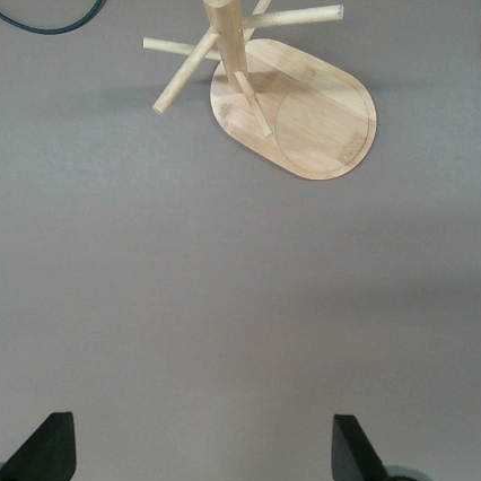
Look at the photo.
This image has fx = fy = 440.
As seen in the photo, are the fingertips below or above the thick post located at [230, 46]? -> The fingertips appear below the thick post located at [230, 46] in the photo.
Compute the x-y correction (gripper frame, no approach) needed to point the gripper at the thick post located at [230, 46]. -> Aligning the claw with the thick post located at [230, 46] in the end effector's frame takes 10 mm to the right and 234 mm up.
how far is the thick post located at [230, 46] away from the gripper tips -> The straight-line distance between the gripper tips and the thick post located at [230, 46] is 321 mm.
